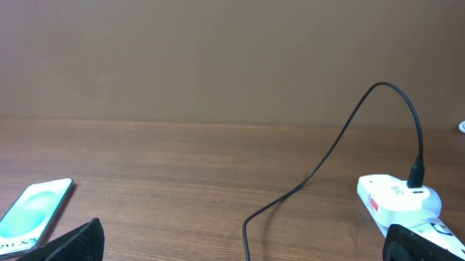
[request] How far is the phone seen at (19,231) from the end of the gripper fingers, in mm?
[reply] roughly 391 millimeters
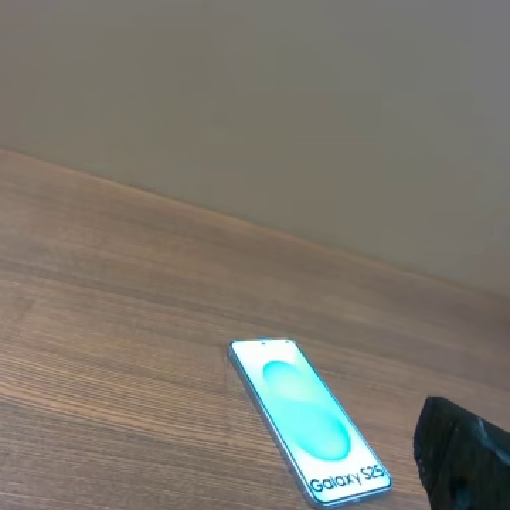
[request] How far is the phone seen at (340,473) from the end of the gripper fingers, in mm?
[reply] roughly 261 millimeters
